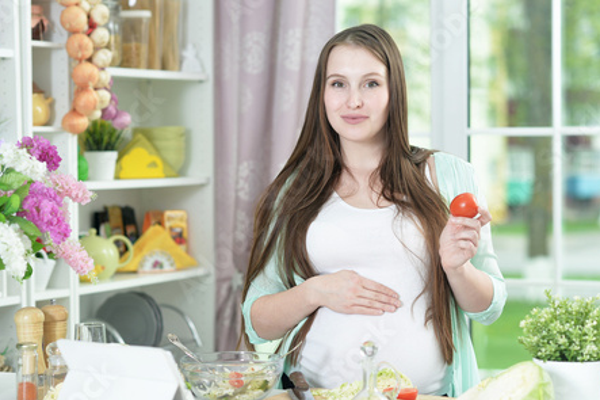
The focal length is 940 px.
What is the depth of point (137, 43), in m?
3.398
